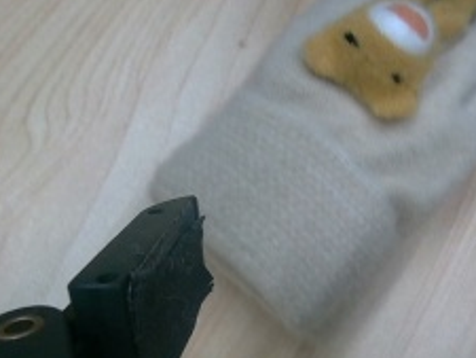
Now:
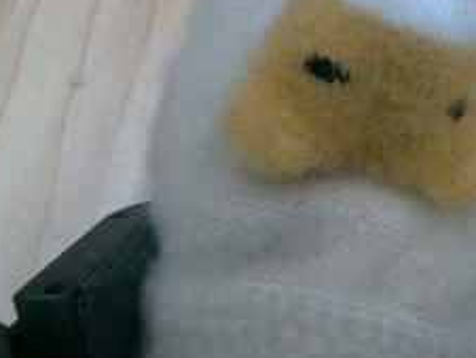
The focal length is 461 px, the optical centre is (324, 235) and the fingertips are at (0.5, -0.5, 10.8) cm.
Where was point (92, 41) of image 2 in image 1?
[256, 24]
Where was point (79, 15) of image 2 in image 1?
[251, 8]
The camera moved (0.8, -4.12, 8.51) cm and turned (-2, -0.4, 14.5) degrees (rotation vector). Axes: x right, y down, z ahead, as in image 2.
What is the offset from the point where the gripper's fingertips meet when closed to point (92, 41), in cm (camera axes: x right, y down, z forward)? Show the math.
In image 1: (256, 24)
Lens distortion: small
Without the rotation = (256, 24) rotated by (2, 0.4, -14.5) degrees = (205, 29)
Shift in x = 205 - 92 = 113 px
Pixels from centre = 205 - 324 = -119 px
Depth = (focal length × move right - pixels from centre × move ahead) / shift = (461 × 0.8 - (-119) × 8.51) / 113 = (368.8 - (-1012.69)) / 113 = 1381.49 / 113 = 12.2 cm
Right of the camera = (x - centre x) × depth / focal length = (92 - 324) × 12.2 / 461 = -6.1 cm
Down from the camera = (y - centre y) × depth / focal length = (41 - 235) × 12.2 / 461 = -5.1 cm
From the fingertips = (right, down, depth) - fingertips = (-6.1, -5.1, 12.2) - (0.5, -0.5, 10.8) = (-6.6, -4.6, 1.4) cm
Between the fingers? no
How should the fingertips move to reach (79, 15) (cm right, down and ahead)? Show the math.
In image 1: (251, 8)
Lens distortion: small
Without the rotation = (251, 8) rotated by (2, 0.4, -14.5) degrees = (196, 14)
Shift in x = 196 - 79 = 117 px
Pixels from centre = 196 - 324 = -128 px
Depth = (focal length × move right - pixels from centre × move ahead) / shift = (461 × 0.8 - (-128) × 8.51) / 117 = (368.8 - (-1089.28)) / 117 = 1458.08 / 117 = 12.5 cm
Right of the camera = (x - centre x) × depth / focal length = (79 - 324) × 12.5 / 461 = -6.6 cm
Down from the camera = (y - centre y) × depth / focal length = (15 - 235) × 12.5 / 461 = -6.0 cm
From the fingertips = (right, down, depth) - fingertips = (-6.6, -6.0, 12.5) - (0.5, -0.5, 10.8) = (-7.1, -5.5, 1.7) cm
Between the fingers? no
